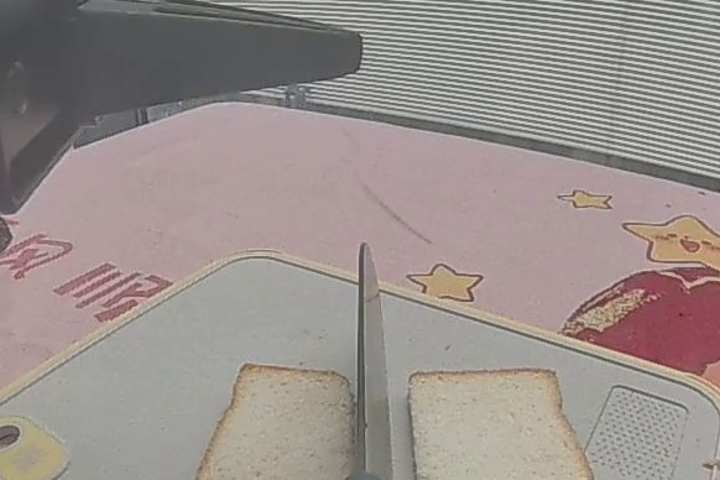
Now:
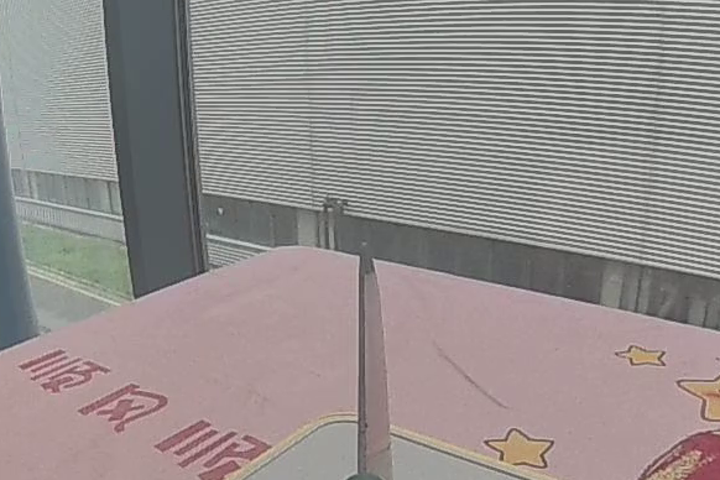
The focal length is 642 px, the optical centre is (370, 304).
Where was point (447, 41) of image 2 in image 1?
out of view
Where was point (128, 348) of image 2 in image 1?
[40, 202]
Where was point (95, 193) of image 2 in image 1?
hidden
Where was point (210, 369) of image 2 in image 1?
[127, 222]
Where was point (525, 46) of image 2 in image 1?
out of view
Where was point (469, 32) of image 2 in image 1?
out of view
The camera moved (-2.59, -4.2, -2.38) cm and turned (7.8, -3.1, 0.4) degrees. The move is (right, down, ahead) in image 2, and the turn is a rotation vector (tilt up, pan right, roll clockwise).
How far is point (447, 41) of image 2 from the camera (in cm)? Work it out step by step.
Same point in image 1: out of view, so can't triangulate
Estimated depth ≈ 99.1 cm
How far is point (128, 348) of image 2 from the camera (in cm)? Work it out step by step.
Same point in image 1: (40, 202)
Lens distortion: too large to triangulate
Estimated depth ≈ 46.8 cm
